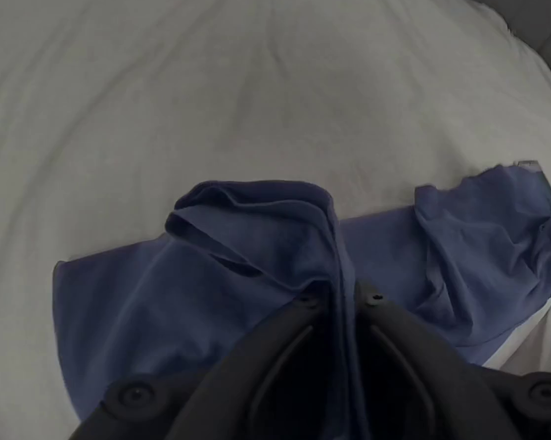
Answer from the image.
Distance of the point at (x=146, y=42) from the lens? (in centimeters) 25.2 cm, roughly.
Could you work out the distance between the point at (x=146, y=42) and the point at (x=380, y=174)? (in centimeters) 28.6 cm
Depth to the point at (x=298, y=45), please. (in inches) It's 11.5 in away.
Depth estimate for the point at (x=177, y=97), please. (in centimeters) I'd say 22.9 cm.
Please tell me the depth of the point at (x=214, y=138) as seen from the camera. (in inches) Looks like 8.6 in.
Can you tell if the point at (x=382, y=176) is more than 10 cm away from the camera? yep
